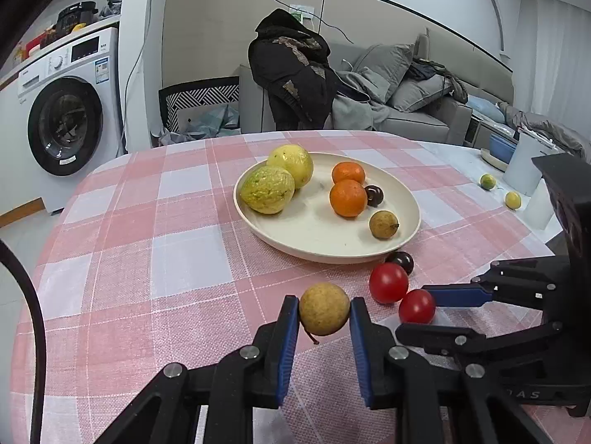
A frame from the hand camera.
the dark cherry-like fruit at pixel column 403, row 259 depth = 208 millimetres
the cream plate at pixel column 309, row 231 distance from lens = 248 millimetres
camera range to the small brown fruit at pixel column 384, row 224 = 239 millimetres
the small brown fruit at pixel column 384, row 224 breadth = 28 millimetres
